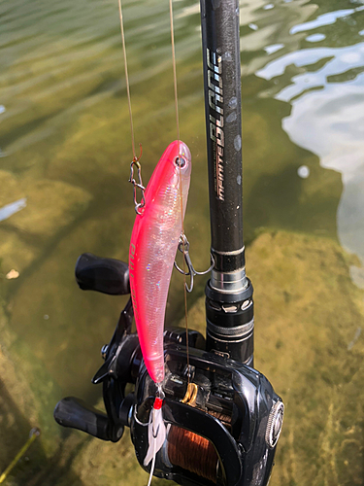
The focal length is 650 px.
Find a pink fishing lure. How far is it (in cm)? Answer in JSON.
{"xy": [158, 250], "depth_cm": 25.4}
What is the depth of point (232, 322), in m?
0.31
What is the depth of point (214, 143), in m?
0.27
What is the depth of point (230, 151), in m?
0.27
